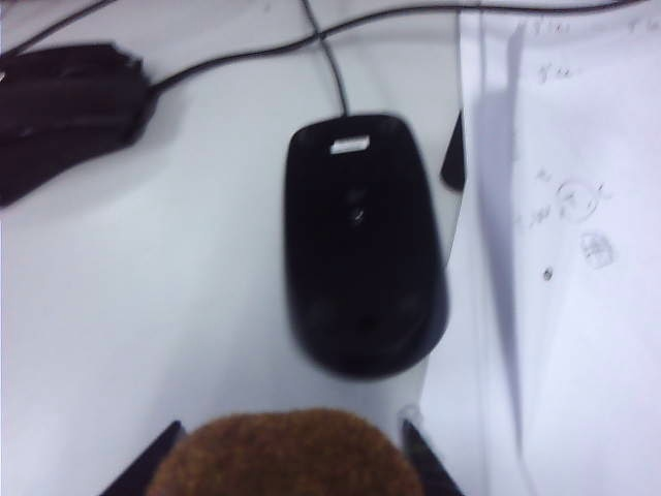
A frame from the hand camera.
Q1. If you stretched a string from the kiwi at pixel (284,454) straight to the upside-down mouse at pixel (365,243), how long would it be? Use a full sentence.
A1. Taking depth into account, the kiwi and the upside-down mouse are 9.1 centimetres apart.

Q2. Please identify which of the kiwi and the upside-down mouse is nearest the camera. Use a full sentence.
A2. Between the kiwi and the upside-down mouse, the lens is nearest to the kiwi.

